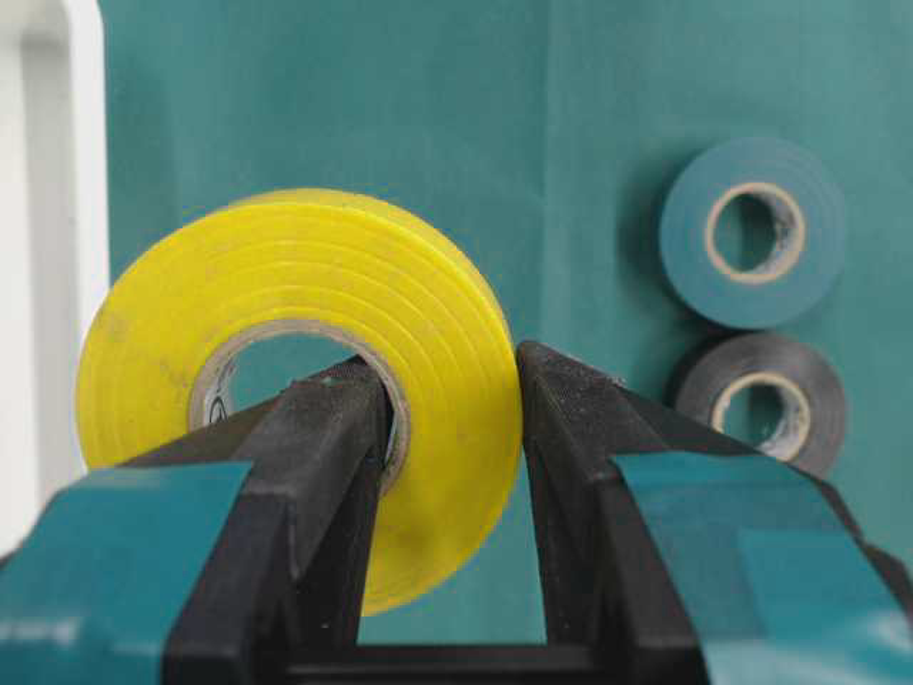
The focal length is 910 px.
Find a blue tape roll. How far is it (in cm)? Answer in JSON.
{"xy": [772, 170], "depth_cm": 33.6}
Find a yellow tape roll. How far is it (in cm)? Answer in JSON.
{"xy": [344, 267], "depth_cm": 11.8}
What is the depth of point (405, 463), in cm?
12.8
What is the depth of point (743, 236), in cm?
35.4
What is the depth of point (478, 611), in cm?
36.8
